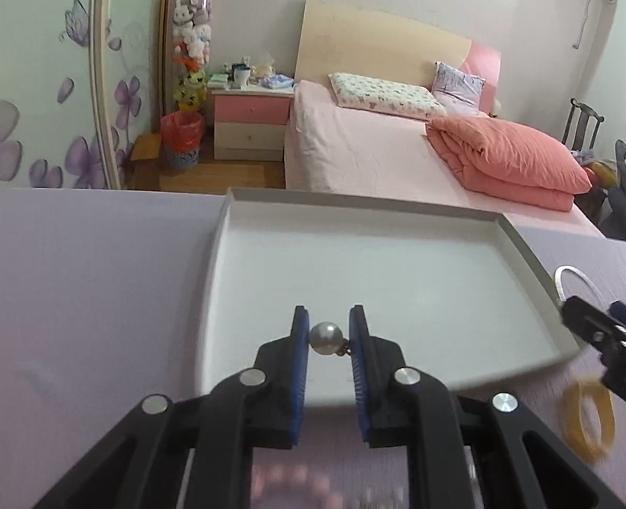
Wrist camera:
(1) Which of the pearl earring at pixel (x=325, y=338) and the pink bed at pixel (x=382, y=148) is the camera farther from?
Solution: Of the pearl earring at pixel (x=325, y=338) and the pink bed at pixel (x=382, y=148), the camera is farther from the pink bed.
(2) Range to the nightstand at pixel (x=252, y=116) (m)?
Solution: The camera is separated from the nightstand at pixel (x=252, y=116) by 1.682 m.
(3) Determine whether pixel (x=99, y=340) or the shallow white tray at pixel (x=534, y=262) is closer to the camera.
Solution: Checking pixel (x=99, y=340) against the shallow white tray at pixel (x=534, y=262), the one with less depth is pixel (x=99, y=340).
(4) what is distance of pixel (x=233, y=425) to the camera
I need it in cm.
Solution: The distance between the lens and pixel (x=233, y=425) is 5.9 cm.
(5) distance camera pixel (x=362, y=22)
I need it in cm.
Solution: The range from the camera to pixel (x=362, y=22) is 158.8 cm.
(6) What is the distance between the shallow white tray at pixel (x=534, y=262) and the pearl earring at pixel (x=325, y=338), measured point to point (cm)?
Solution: Going straight from the shallow white tray at pixel (x=534, y=262) to the pearl earring at pixel (x=325, y=338) covers 29.1 cm.
